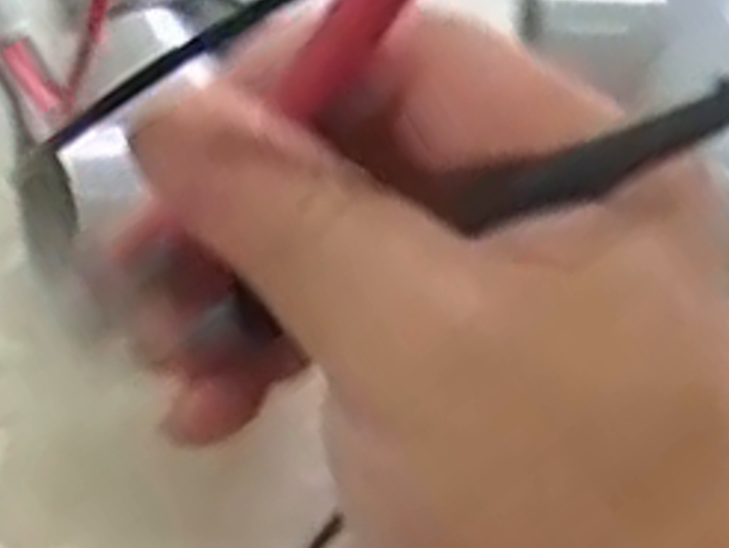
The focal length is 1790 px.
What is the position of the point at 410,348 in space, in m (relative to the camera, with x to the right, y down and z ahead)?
(0.007, 0.012, 0.280)

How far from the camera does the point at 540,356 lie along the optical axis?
27.9cm

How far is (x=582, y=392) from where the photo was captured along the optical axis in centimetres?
28.0

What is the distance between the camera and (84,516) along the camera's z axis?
371mm

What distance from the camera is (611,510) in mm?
283

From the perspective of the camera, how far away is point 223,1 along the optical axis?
41.6 centimetres

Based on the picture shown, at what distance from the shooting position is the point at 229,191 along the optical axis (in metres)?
0.290

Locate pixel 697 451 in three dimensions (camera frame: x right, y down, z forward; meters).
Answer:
(0.053, 0.028, 0.286)

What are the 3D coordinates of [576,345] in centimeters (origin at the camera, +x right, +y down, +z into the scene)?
(3.3, 1.1, 28.0)

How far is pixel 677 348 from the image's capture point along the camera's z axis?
28.4 centimetres

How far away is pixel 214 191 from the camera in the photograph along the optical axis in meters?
0.291

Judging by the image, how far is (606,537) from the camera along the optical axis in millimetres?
284

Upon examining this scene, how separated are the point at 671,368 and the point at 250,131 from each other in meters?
0.077
